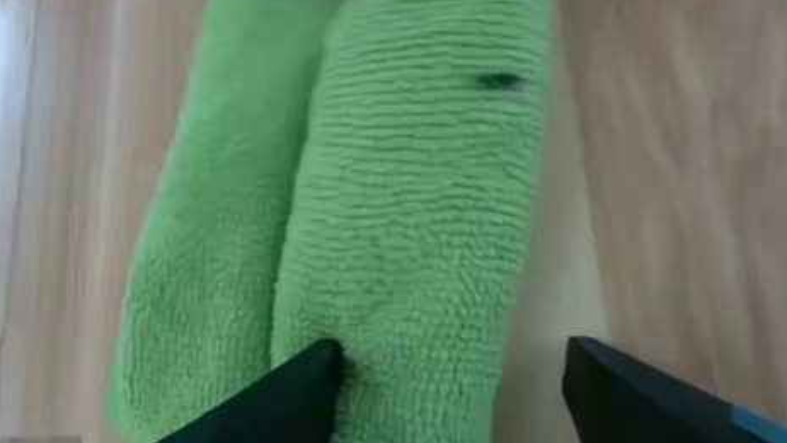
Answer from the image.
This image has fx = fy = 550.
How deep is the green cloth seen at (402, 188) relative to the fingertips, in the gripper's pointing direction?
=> 0.7 centimetres
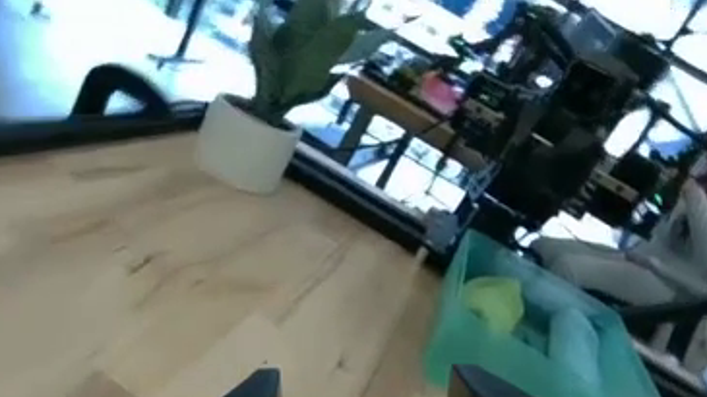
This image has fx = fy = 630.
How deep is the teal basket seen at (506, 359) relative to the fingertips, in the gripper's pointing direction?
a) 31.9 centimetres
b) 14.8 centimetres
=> a
